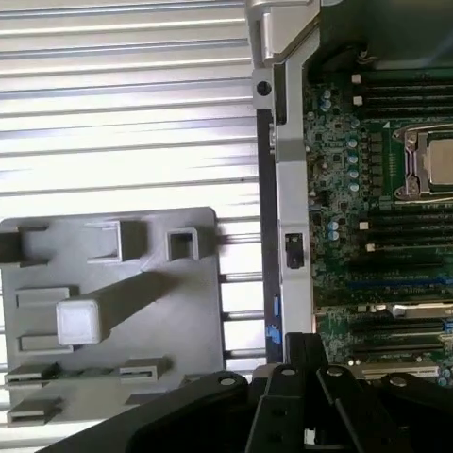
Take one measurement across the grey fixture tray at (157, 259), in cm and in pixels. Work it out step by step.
True size ≈ 21.9 cm
Opposite edges: (4, 322), (220, 309)
Size in pixels = √((220 − 4)² + (322 − 309)²) = 216 px
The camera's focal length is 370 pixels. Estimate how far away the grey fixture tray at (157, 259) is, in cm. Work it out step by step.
Distance = focal length × true size ÷ size in pixels = 370 × 21.9 ÷ 216 = 37.5 cm
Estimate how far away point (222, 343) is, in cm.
37.6
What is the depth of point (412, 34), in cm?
29.5
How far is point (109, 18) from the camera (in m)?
0.38
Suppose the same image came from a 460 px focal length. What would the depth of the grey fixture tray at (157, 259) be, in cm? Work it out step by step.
Distance = focal length × true size ÷ size in pixels = 460 × 21.9 ÷ 216 = 46.6 cm
